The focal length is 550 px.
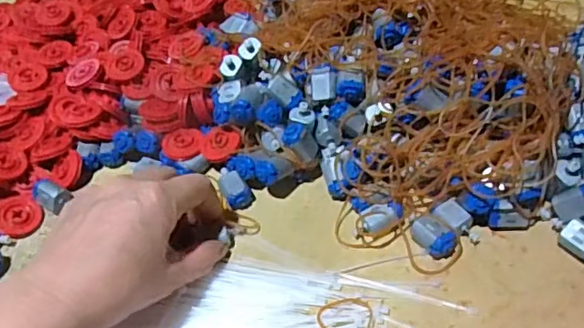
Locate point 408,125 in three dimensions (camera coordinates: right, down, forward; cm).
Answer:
(8.1, -2.7, 37.7)

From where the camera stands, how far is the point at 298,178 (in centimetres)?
40.9

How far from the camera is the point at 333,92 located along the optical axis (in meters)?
0.396

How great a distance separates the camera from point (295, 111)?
1.315ft

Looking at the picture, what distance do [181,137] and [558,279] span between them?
283 mm

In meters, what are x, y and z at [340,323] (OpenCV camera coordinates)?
(0.030, 0.097, 0.332)

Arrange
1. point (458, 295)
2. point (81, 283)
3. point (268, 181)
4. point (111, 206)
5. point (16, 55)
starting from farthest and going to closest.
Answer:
point (16, 55), point (268, 181), point (458, 295), point (111, 206), point (81, 283)

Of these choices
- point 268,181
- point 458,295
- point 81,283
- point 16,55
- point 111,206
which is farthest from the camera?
point 16,55

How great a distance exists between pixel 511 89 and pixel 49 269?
0.292 meters

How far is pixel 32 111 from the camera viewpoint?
46.0 centimetres

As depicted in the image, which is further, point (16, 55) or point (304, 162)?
point (16, 55)

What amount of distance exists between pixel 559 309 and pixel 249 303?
0.188 m

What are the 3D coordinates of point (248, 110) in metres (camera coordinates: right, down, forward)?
(-0.032, -0.039, 0.397)

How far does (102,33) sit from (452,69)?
32.6 centimetres

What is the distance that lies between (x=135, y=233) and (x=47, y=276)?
0.162ft

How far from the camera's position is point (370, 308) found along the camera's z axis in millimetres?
340

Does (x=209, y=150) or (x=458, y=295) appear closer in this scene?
(x=458, y=295)

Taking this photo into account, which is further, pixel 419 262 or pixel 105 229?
pixel 419 262

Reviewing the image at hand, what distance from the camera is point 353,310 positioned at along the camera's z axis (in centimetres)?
33.9

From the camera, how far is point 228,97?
1.398ft

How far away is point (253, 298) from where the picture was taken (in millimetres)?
348

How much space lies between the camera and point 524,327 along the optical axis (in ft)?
1.065

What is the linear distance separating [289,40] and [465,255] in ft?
0.700
